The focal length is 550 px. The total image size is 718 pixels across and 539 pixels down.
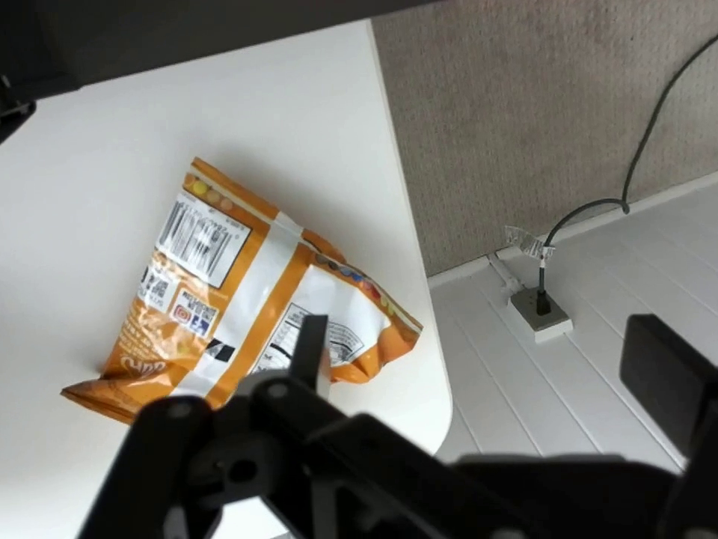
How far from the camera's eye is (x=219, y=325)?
24.9 centimetres

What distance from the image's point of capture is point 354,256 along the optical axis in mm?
291

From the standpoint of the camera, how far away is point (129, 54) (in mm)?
186

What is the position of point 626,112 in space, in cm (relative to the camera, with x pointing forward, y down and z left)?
(114.2, -33.0, -56.2)

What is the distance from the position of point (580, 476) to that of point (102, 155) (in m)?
0.22

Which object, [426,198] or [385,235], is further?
[426,198]

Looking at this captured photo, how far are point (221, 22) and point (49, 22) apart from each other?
0.06m

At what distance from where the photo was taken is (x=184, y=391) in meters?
0.26

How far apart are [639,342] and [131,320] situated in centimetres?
21.3

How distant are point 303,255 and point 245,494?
0.14 meters

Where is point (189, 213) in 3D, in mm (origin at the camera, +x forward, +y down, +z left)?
(238, -24, 73)

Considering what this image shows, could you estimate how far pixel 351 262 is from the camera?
29.2 cm

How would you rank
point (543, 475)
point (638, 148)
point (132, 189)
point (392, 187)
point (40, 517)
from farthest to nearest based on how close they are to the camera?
point (638, 148) → point (40, 517) → point (392, 187) → point (132, 189) → point (543, 475)

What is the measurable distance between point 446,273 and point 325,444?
3.875 ft

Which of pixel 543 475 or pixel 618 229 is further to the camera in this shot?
pixel 618 229

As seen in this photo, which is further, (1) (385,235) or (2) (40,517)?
(2) (40,517)

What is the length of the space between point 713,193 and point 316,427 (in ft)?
4.62

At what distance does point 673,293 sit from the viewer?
1035 millimetres

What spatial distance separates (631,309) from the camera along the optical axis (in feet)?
3.39

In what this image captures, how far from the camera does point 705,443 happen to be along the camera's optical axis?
0.291ft

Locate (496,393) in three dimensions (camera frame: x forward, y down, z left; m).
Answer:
(0.980, 0.223, -0.249)

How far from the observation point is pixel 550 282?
114.3 centimetres

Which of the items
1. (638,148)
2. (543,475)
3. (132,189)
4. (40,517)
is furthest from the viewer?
(638,148)
